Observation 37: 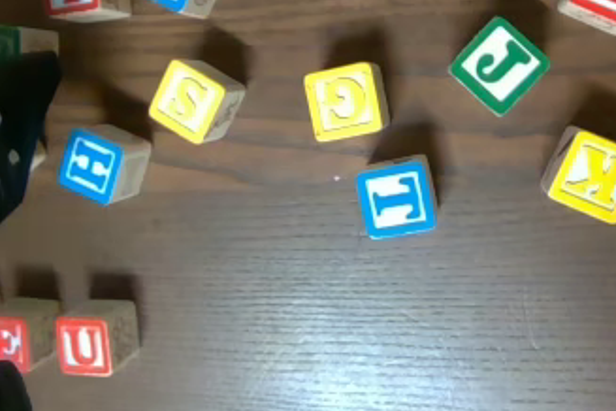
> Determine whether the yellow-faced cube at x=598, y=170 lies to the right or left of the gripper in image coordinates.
right
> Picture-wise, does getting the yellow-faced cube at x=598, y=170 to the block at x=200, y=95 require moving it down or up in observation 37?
up
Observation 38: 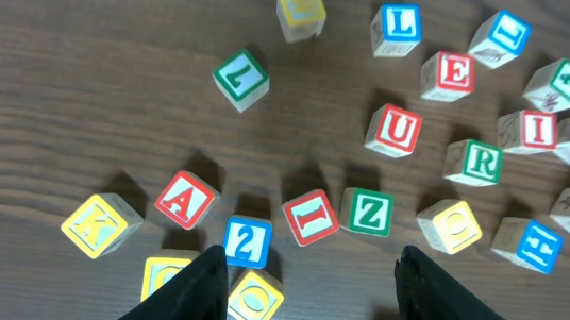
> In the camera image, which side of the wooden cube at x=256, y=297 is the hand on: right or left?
right
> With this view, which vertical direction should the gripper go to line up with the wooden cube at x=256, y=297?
down
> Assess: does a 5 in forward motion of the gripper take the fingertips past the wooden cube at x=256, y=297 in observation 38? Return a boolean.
true
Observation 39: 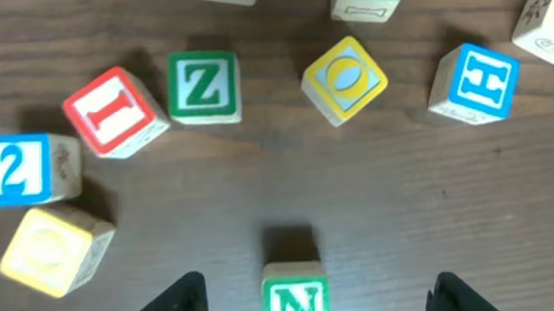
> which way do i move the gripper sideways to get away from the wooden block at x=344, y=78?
left
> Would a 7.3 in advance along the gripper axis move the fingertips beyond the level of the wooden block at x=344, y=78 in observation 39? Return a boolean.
true
